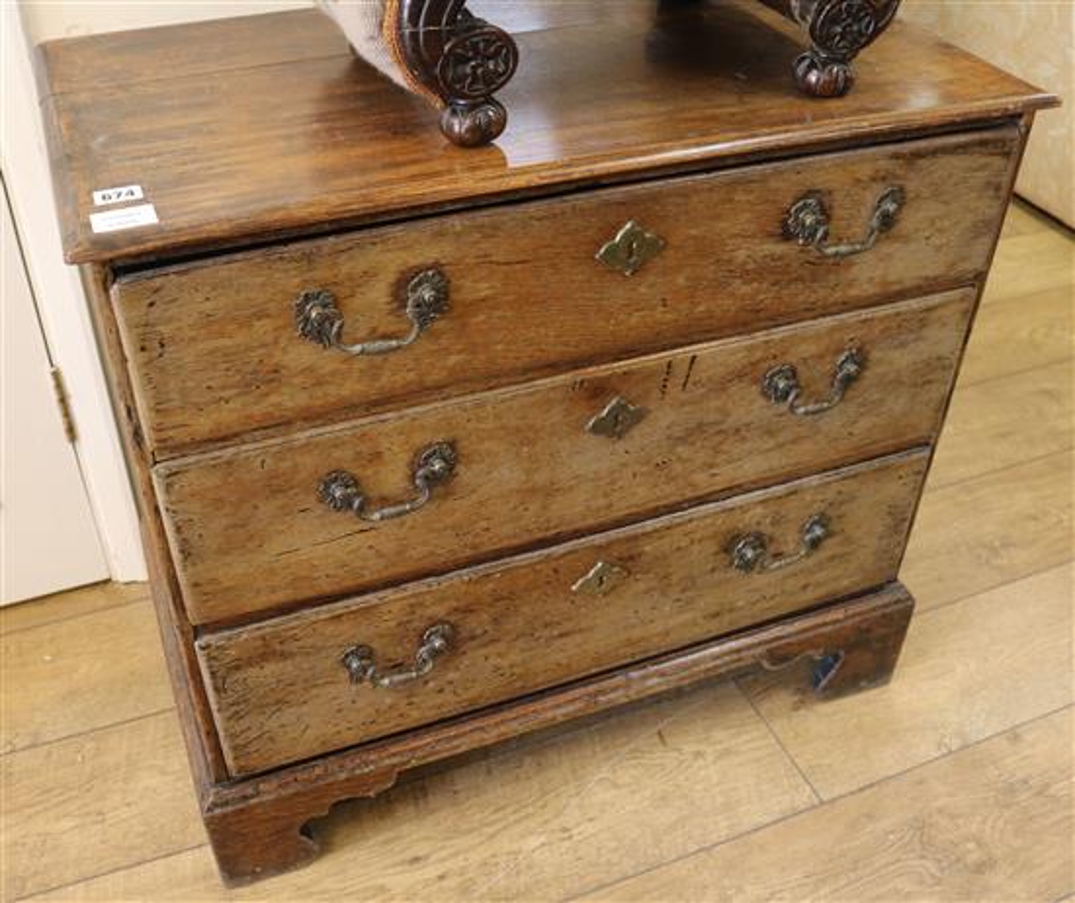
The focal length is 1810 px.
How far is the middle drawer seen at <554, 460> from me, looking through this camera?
5.5 ft
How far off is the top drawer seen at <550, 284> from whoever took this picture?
5.1 ft
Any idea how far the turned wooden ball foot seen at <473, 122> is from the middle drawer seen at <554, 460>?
1.1 ft
